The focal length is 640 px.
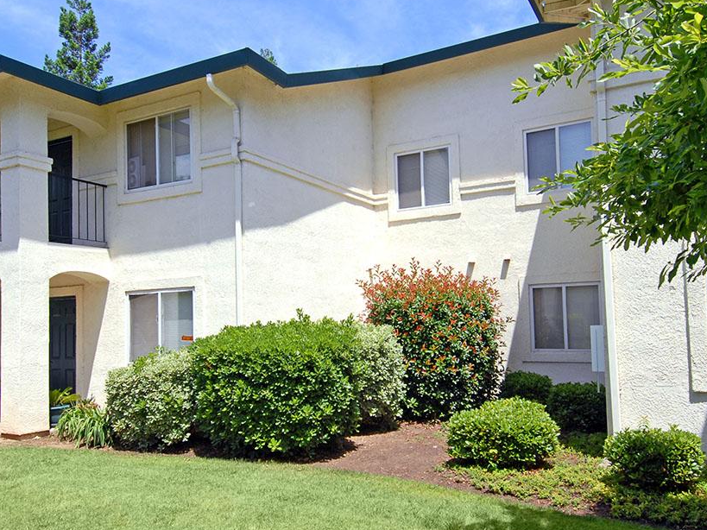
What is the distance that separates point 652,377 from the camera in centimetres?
758

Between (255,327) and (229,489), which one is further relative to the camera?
(255,327)

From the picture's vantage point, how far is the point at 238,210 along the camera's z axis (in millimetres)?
10881

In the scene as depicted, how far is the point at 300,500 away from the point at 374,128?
380 inches

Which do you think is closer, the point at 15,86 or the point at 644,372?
the point at 644,372

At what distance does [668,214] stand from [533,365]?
9.34 m

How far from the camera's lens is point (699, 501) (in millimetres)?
6211

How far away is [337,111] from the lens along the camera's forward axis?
13578 millimetres

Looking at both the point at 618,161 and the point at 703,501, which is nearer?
the point at 618,161

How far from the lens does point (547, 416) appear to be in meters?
8.06

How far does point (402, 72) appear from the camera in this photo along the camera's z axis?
46.4 feet

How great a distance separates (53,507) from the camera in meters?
6.70

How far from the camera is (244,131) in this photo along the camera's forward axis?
11155 mm

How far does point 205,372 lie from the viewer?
30.3ft

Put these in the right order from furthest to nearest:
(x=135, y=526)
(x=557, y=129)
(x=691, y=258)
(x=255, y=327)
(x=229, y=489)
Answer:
(x=557, y=129), (x=255, y=327), (x=229, y=489), (x=135, y=526), (x=691, y=258)

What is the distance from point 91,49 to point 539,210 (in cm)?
2611

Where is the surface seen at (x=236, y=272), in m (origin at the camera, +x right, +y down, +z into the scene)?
(-1.99, 0.13, 10.89)

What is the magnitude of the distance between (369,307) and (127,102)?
240 inches

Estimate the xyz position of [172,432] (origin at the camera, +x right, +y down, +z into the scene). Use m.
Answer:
(-2.74, 2.54, 9.62)

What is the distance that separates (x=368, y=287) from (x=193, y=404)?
4.55 metres

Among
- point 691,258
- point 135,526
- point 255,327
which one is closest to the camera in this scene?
point 691,258

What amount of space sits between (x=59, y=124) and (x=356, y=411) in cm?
888

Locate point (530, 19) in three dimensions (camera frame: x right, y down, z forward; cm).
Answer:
(347, -480, 1266)
